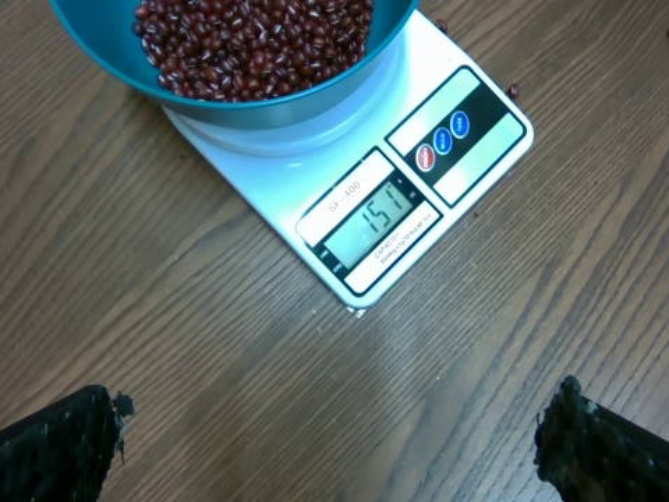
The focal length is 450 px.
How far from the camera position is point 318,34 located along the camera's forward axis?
0.763 ft

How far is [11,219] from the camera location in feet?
0.899

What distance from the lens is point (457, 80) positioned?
263mm

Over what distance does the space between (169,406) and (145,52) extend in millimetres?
192

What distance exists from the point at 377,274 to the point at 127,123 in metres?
0.182

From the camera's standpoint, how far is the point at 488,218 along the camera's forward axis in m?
0.272

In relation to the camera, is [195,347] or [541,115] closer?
[195,347]

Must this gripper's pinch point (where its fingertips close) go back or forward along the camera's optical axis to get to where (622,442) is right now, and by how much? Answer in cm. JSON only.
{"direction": "back", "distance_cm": 2.2}

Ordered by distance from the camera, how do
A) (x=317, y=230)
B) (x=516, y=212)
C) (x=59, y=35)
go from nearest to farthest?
(x=317, y=230)
(x=516, y=212)
(x=59, y=35)

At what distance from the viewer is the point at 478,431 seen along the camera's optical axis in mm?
253

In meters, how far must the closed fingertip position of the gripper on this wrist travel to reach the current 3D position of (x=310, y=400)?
0.169

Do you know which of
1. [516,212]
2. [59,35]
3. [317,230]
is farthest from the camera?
[59,35]

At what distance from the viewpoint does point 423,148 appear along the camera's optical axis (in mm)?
258

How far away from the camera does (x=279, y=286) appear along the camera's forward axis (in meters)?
0.266

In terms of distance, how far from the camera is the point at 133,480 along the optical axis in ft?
0.820

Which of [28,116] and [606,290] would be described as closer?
[606,290]

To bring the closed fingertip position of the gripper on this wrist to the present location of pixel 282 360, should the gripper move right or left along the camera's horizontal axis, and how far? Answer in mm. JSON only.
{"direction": "left", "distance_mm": 30}

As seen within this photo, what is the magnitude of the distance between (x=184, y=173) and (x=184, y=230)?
0.036 metres

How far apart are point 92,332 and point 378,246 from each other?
17.3cm

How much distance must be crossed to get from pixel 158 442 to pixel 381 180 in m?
0.193

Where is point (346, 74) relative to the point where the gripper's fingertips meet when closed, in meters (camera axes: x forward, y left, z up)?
(0.081, -0.005, 0.103)

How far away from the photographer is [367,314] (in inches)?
10.36

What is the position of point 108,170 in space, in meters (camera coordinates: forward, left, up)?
(0.278, 0.139, 0.049)

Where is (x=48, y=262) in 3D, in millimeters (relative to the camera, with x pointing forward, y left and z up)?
(270, 171, -7)

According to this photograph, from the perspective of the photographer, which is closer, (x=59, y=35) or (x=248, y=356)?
(x=248, y=356)

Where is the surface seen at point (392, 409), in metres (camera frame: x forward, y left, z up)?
(0.255, -0.033, -0.089)

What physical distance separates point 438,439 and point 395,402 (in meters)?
0.032
